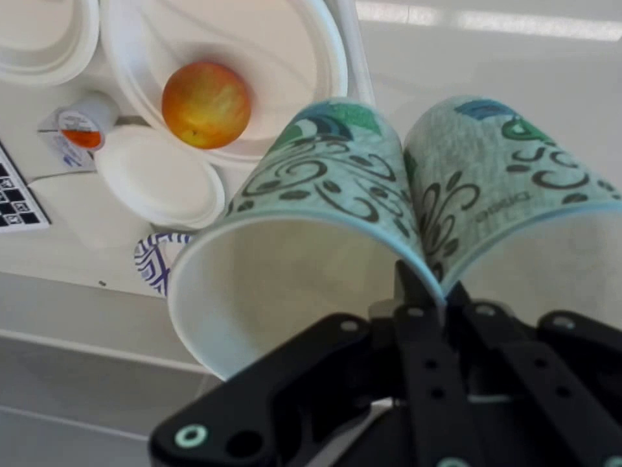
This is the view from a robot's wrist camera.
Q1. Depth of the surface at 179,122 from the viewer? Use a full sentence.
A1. The surface at 179,122 is at a depth of 41.9 centimeters.

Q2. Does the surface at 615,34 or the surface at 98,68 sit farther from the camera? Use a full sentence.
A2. In terms of distance to the camera, between the surface at 615,34 and the surface at 98,68 the larger belongs to the surface at 98,68.

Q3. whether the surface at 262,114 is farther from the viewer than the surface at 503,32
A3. yes

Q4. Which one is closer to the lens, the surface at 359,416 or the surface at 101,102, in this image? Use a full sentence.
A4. Looking at the surface at 359,416 and the surface at 101,102, the camera sits closer to the surface at 359,416.

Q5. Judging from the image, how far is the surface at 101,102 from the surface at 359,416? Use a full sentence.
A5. The segment joining the surface at 101,102 and the surface at 359,416 has a length of 46.0 centimeters.

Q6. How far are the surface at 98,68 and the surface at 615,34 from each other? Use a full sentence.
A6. The surface at 98,68 and the surface at 615,34 are 44.9 centimeters apart.

